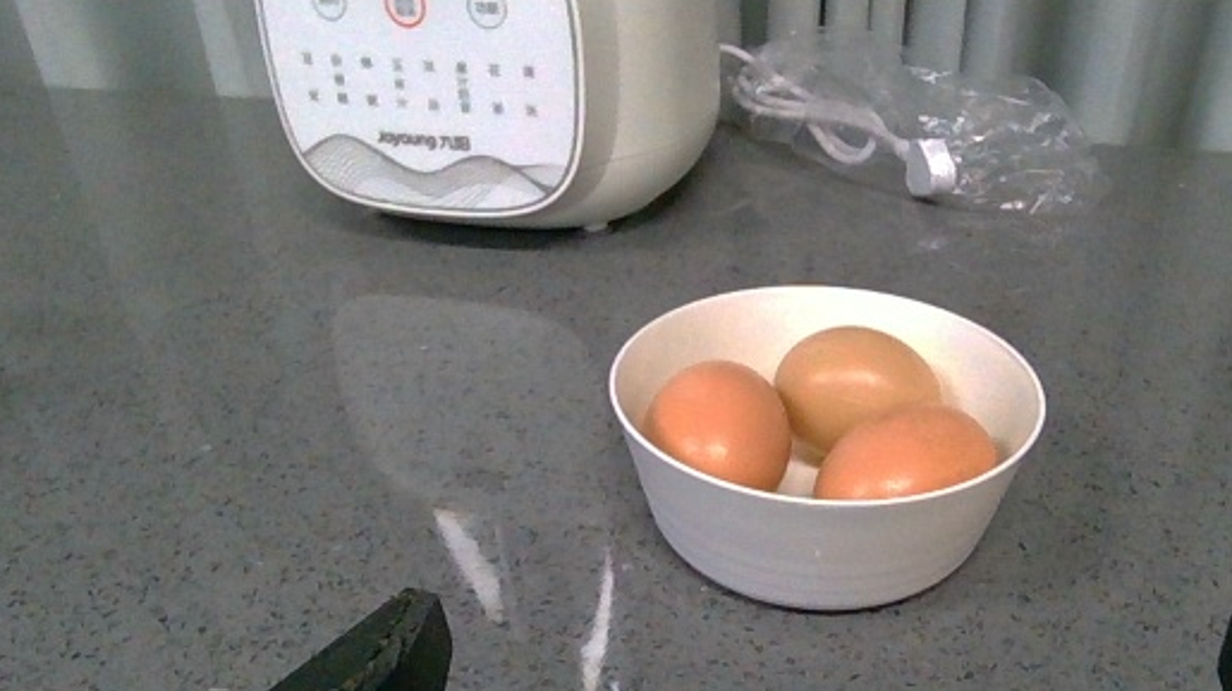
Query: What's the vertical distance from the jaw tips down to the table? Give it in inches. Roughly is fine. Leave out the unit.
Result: 4
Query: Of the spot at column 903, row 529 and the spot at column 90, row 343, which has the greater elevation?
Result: spot at column 903, row 529
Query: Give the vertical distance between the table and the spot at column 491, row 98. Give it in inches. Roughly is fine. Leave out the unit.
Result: 3
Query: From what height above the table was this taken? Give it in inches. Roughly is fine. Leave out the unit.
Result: 7
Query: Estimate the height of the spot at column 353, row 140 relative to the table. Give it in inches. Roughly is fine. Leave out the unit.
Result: 2
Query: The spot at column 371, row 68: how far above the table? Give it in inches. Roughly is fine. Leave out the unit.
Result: 3
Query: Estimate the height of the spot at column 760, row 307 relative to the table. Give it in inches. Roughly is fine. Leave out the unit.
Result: 2
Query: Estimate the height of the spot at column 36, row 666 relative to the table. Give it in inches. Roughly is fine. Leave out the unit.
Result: 0
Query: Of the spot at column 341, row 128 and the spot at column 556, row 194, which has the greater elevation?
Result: spot at column 341, row 128
